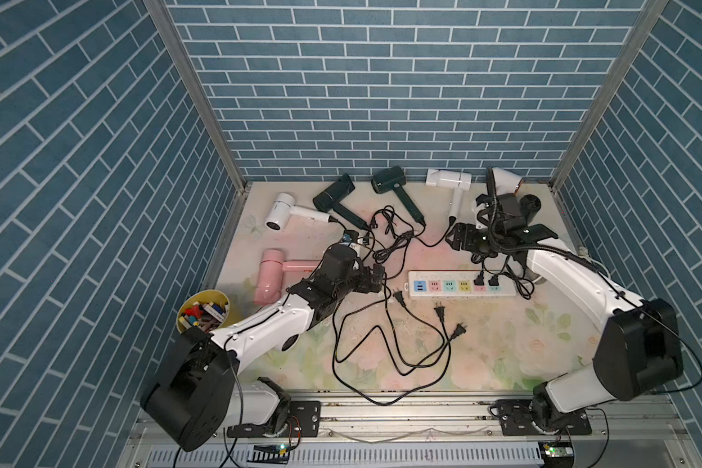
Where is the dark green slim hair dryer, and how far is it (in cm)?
(328, 200), 111.8 cm
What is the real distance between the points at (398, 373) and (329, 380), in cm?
17.0
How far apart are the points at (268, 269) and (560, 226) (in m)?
0.947
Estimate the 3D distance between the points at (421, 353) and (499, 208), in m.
0.429
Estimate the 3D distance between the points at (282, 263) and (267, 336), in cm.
47.5
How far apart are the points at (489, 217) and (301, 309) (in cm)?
41.8
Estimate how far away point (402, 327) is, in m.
0.895
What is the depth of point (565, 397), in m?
0.616
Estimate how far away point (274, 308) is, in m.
0.559
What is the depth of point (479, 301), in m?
0.935
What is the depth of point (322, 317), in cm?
63.0
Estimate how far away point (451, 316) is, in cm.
91.6
